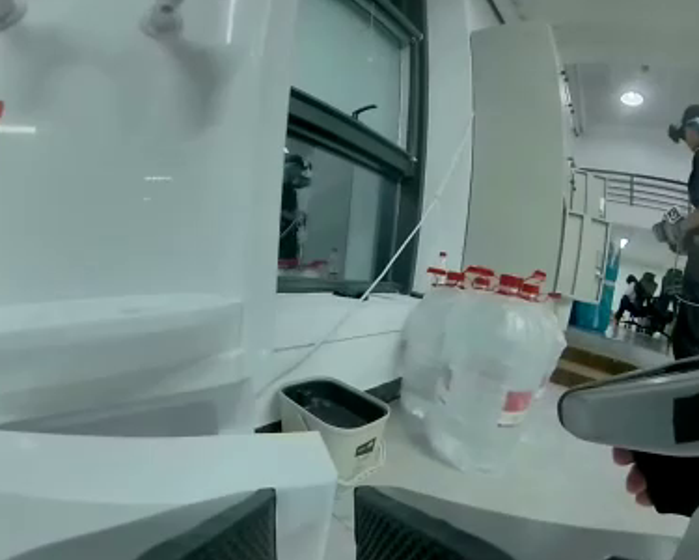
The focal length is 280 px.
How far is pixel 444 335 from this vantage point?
0.806 metres

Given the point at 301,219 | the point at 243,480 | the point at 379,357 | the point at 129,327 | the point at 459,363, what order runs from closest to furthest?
the point at 243,480 < the point at 129,327 < the point at 459,363 < the point at 379,357 < the point at 301,219

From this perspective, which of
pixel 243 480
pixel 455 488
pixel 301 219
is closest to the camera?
pixel 243 480

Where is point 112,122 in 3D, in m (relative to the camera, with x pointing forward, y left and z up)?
(0.134, 0.137, 0.107)

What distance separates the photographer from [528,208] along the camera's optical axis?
1155 mm

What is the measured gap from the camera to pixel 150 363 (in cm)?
12.5

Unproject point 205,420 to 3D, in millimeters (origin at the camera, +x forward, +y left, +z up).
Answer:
(196, 121, -115)

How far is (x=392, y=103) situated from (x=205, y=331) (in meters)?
1.596

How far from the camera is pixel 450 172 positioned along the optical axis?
53.85 inches

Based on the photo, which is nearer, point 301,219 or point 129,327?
point 129,327

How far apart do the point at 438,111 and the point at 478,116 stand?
0.702 ft

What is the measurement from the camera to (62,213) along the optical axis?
0.117 m

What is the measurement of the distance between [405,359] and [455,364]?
0.293 metres

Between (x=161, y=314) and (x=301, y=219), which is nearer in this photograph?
(x=161, y=314)

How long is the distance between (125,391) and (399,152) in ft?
4.863

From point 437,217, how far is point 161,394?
1.433 metres

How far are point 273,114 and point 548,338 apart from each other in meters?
0.786

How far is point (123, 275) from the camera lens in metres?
0.143

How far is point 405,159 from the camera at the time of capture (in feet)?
4.679

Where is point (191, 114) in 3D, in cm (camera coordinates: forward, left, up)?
(16.8, 10.1, 11.7)

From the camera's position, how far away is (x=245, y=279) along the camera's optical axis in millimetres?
176

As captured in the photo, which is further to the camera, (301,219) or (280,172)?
(301,219)

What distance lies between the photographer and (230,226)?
17.8 cm
